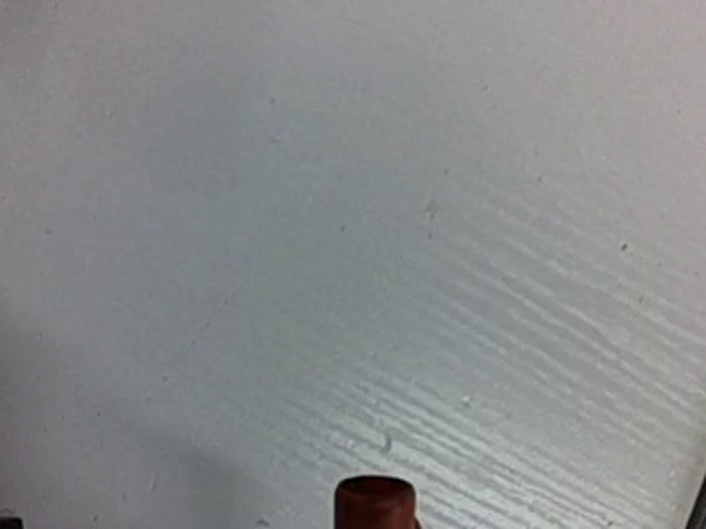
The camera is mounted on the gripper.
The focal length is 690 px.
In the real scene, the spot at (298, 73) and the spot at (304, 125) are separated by 0.6 inches, point to point.
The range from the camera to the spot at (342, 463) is 6.3 inches.
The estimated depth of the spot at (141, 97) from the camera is 6.8 inches.
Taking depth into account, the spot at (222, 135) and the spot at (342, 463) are 3.5 inches apart.
